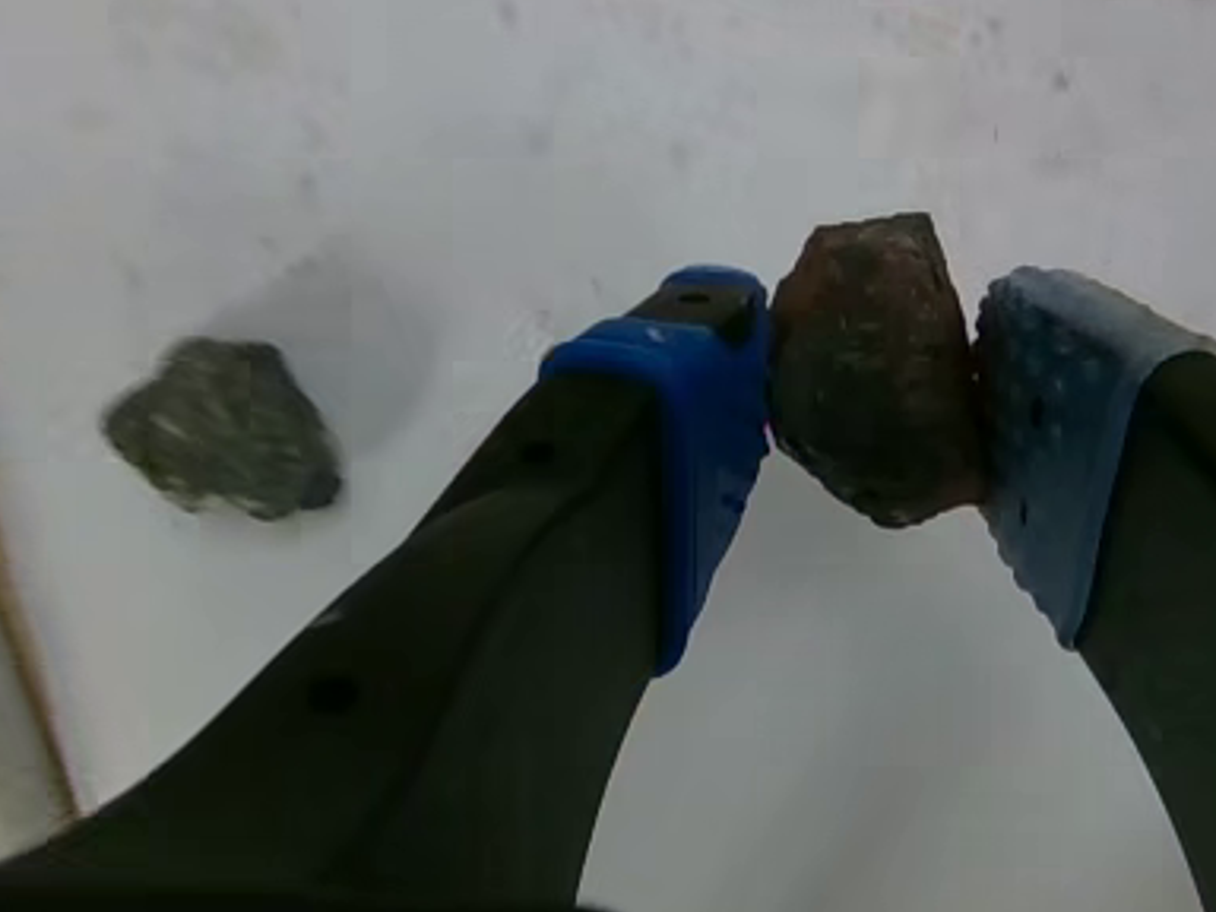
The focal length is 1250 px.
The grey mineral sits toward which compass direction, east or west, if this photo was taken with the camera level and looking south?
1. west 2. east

2

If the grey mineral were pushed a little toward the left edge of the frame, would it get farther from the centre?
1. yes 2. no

1

